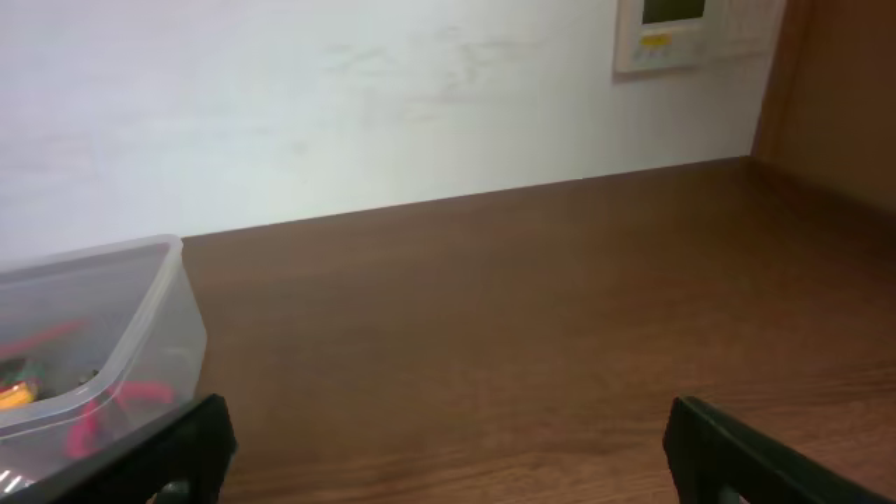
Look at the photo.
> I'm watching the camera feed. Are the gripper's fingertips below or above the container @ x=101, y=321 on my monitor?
The gripper's fingertips appear below the container @ x=101, y=321 in the photo.
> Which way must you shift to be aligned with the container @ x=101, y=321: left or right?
Should be left.
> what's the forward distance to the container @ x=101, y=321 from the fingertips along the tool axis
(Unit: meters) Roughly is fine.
Still 0.25m.
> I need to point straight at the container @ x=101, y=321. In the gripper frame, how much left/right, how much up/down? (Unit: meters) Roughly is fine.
The gripper should go 0.29m left and 0.14m down.
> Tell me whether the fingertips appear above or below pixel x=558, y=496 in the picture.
In the picture, the fingertips are above pixel x=558, y=496.
